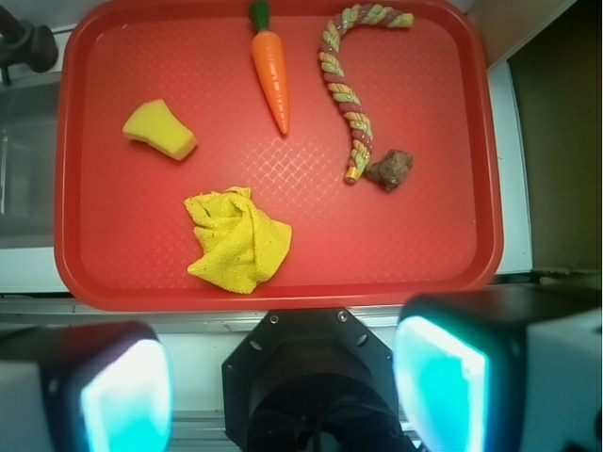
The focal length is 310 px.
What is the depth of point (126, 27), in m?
0.29
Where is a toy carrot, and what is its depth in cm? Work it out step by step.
Pixel: (269, 71)
Opposite edges: (256, 70), (284, 65)
Apparent size = sqrt((284 - 256)**2 + (70 - 65)**2) = 28 px
Physical size ~ 2.6 cm
Distance = focal length * physical size / apparent size = 310 * 2.6 / 28 = 28.8 cm
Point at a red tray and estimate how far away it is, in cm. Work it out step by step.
Pixel: (85, 56)
Opposite edges: (57, 155), (495, 155)
Apparent size = 495 - 57 = 438 px
Physical size ~ 40.5 cm
Distance = focal length * physical size / apparent size = 310 * 40.5 / 438 = 28.7 cm
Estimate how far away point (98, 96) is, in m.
0.28
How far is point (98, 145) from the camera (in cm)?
28.2
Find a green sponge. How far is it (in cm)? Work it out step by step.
Pixel: (159, 131)
Opposite edges: (135, 109), (184, 158)
Apparent size = sqrt((184 - 135)**2 + (158 - 109)**2) = 69 px
Physical size ~ 5.7 cm
Distance = focal length * physical size / apparent size = 310 * 5.7 / 69 = 25.6 cm
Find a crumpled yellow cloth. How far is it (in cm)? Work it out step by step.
Pixel: (237, 239)
Opposite edges: (200, 243), (291, 238)
Apparent size = sqrt((291 - 200)**2 + (243 - 238)**2) = 91 px
Physical size ~ 7.7 cm
Distance = focal length * physical size / apparent size = 310 * 7.7 / 91 = 26.2 cm
